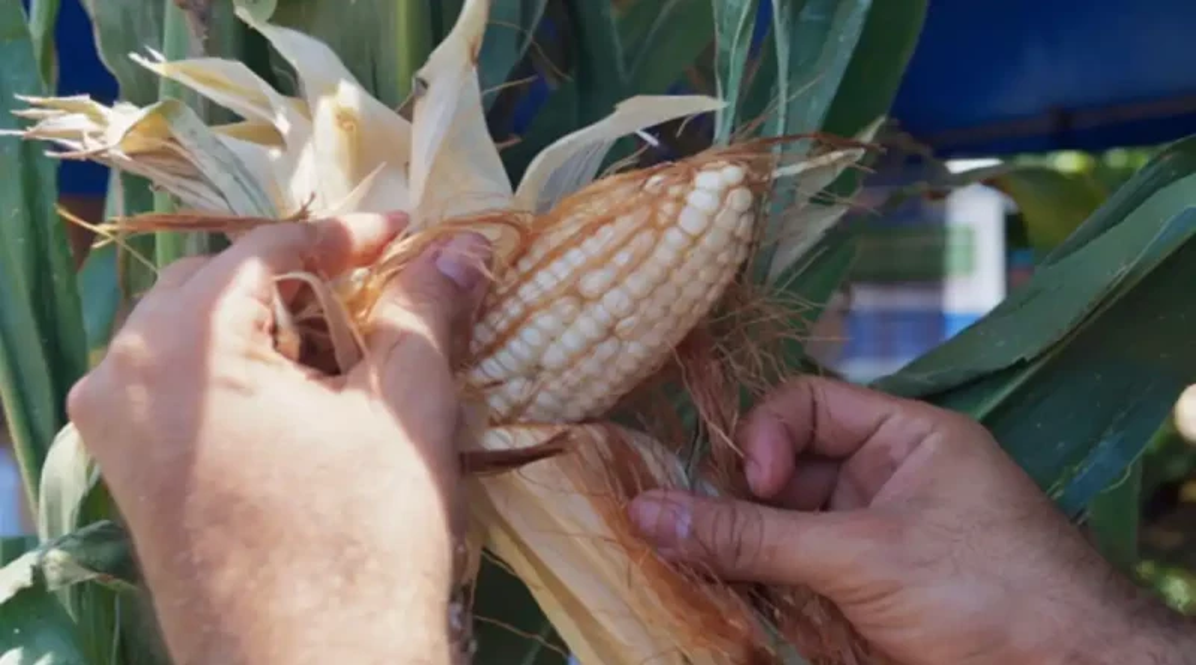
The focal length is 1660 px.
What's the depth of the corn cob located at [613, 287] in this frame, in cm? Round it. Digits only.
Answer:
46
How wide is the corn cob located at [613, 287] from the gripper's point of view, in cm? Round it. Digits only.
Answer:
5
